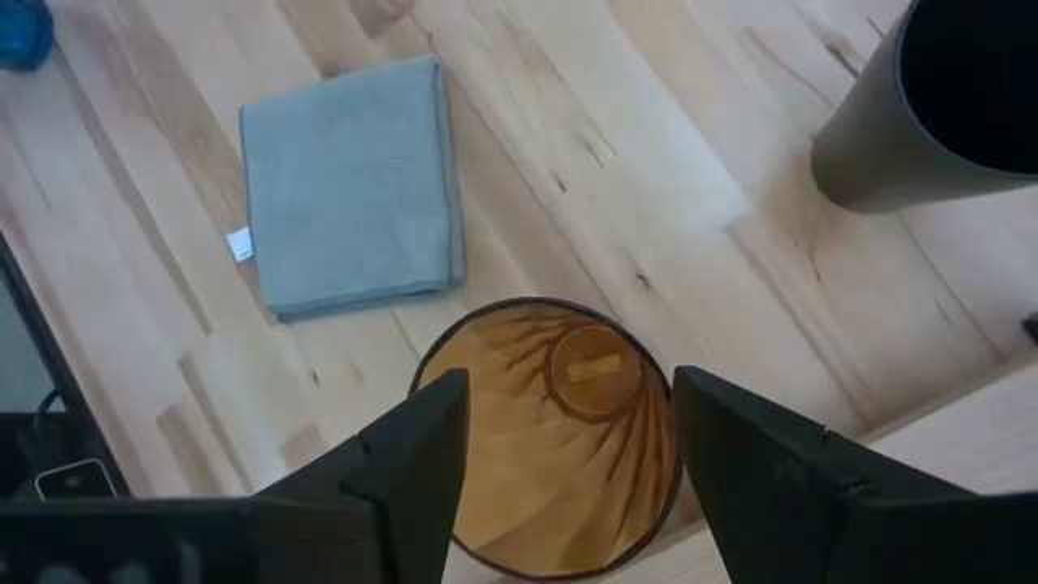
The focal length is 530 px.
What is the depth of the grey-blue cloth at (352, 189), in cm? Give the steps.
Real size ≈ 14.9 cm
Opposite edges: (334, 80), (371, 302)
Size in pixels = sqrt((371 - 334)^2 + (302 - 80)^2) = 225 px
Depth = focal length * real size / size in pixels = 530 * 14.9 / 225 = 35.1 cm
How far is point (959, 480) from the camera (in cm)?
23.0
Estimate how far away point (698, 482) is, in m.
0.094
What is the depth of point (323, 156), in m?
0.348
